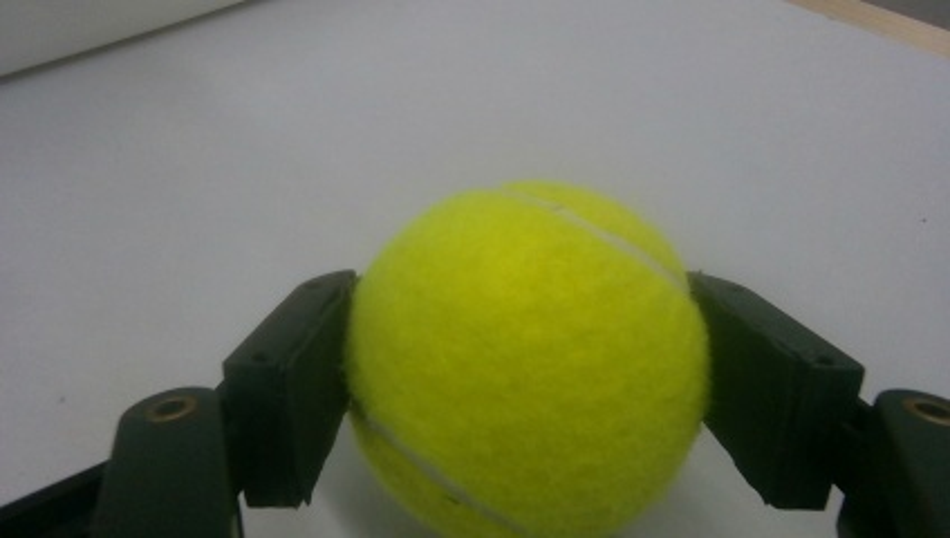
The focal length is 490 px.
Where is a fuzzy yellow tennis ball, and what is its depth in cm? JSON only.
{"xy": [525, 344], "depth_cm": 6.6}
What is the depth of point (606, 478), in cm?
6.8
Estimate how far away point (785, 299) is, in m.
0.148
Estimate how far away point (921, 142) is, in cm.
19.5
